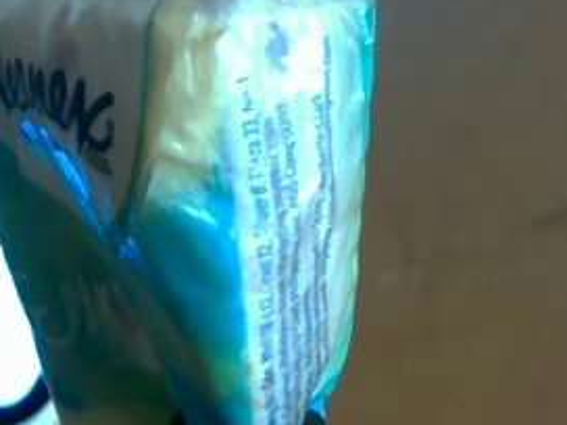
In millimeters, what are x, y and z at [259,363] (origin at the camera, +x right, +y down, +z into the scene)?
(-3, 16, 72)

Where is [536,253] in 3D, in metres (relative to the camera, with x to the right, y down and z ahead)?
(0.094, 0.015, 0.256)

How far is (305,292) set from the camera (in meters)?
0.077

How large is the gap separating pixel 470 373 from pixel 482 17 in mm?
161

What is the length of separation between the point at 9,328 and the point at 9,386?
0.045 ft

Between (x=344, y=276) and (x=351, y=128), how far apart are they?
0.020 m

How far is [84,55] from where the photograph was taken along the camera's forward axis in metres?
0.063

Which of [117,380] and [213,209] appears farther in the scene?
[117,380]

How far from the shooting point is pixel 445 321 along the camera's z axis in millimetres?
284

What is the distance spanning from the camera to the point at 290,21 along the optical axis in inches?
2.56

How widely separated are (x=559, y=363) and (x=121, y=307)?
0.252m

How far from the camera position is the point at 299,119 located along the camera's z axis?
68 mm

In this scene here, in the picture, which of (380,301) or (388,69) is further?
(380,301)

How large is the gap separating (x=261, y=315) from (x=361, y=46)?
0.110 feet

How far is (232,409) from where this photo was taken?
0.072 m

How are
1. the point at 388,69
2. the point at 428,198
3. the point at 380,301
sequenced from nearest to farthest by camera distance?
the point at 388,69 < the point at 428,198 < the point at 380,301

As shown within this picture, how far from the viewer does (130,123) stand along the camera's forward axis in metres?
0.061

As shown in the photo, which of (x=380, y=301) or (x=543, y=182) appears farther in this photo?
(x=380, y=301)

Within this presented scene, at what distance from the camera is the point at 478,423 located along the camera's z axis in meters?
0.319

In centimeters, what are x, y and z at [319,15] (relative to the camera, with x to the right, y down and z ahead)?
(0.4, -2.0, 6.9)

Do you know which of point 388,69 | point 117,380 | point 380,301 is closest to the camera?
point 117,380

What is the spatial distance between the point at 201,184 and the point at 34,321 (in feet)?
0.137

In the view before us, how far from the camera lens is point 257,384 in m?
0.072
